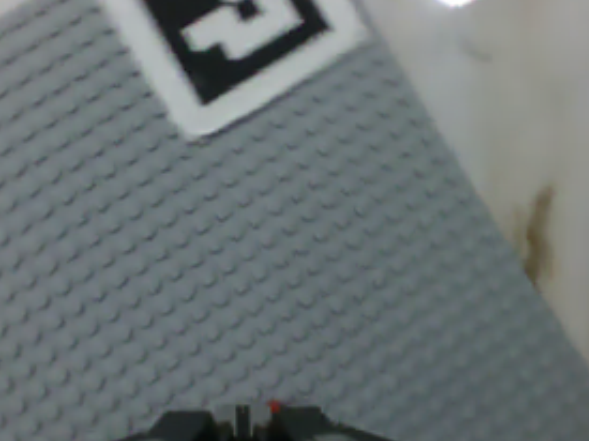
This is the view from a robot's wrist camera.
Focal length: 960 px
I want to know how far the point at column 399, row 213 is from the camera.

32 centimetres

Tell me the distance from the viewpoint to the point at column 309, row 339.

32 centimetres

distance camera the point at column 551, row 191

33 centimetres

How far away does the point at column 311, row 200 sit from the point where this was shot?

32 centimetres

